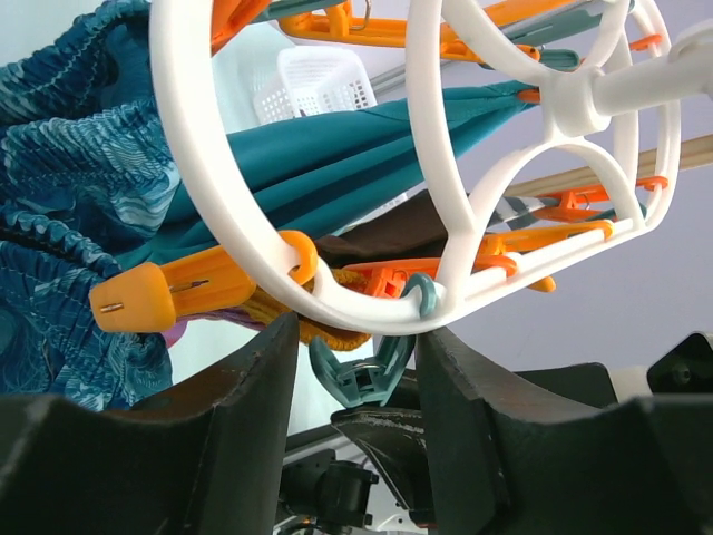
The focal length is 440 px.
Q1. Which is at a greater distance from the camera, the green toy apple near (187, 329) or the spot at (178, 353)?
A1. Can't see any green toy apple

